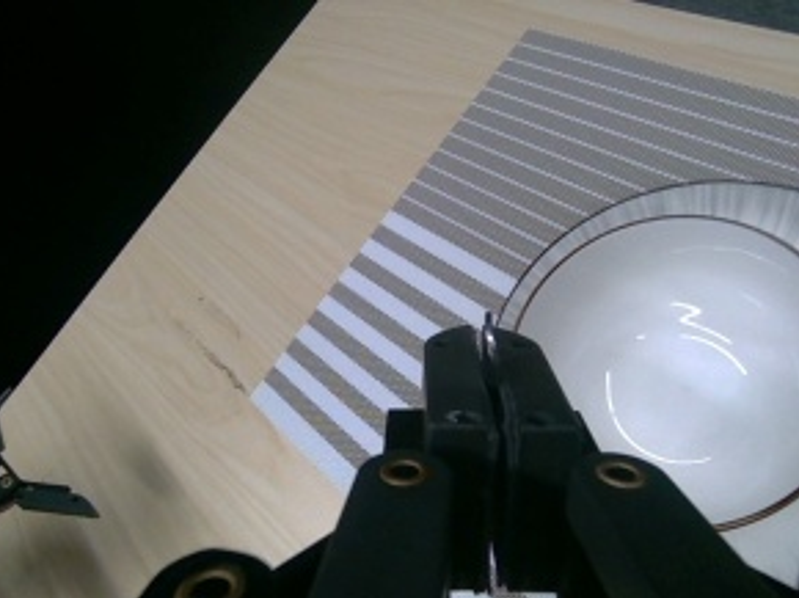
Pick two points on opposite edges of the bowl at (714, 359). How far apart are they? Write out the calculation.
True span ~ 10.7 cm
Opposite edges: (623, 228), (795, 488)
Span in pixels = sqrt((795 - 623)**2 + (488 - 228)**2) = 312 px
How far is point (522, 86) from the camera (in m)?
0.378
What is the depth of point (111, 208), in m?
0.556
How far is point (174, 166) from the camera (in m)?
0.580
